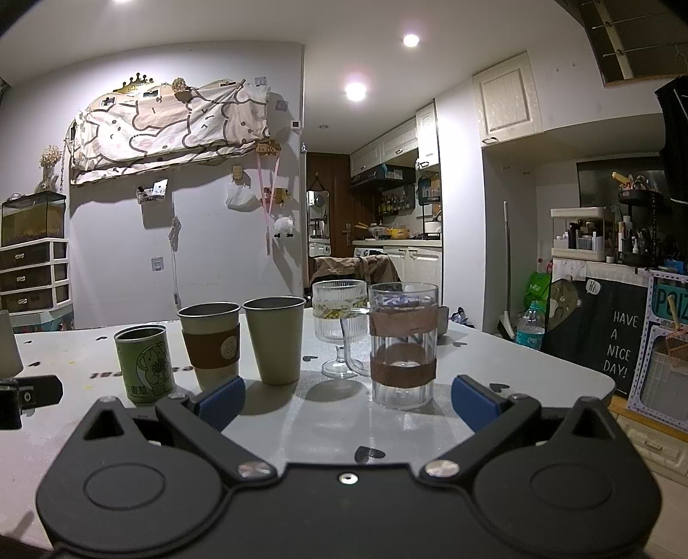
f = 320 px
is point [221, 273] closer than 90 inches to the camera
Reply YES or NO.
YES.

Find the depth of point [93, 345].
19.8 inches.

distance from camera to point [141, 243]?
44.3 inches.

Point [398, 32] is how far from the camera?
44.7 inches.

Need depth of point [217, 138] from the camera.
44.7 inches.

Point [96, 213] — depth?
40.0 inches.

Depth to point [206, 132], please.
43.9 inches.

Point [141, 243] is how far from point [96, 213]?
10.6 inches.

